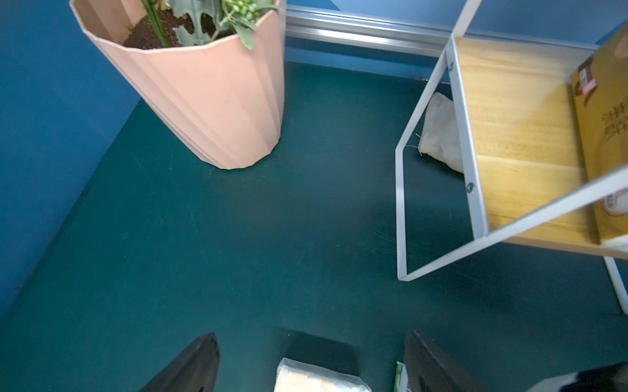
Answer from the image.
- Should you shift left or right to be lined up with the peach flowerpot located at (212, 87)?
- That's left.
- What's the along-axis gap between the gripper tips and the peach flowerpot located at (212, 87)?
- Something like 0.165 meters.
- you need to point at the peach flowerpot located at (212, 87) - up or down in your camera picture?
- Up, in the image.
